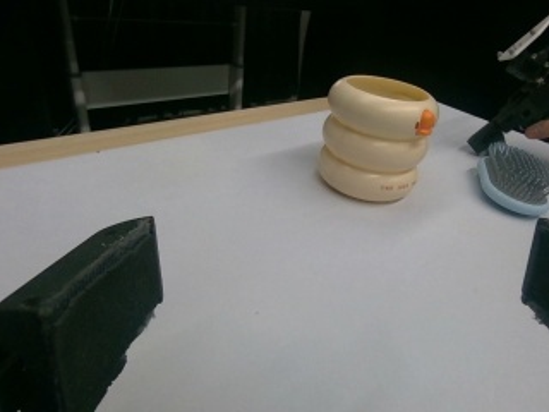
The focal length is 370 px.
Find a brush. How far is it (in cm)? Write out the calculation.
Position in the image: (517, 177)
Edge pixels: (479, 161), (546, 195)
Size in pixels = √((546 − 479)² + (195 − 161)²) = 75 px
Actual size ≈ 7.8 cm
Distance from the camera = focal length × actual size ÷ size in pixels = 370 × 7.8 ÷ 75 = 38.5 cm
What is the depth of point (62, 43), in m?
1.312
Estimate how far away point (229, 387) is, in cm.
18.6
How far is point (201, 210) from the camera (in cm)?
30.9
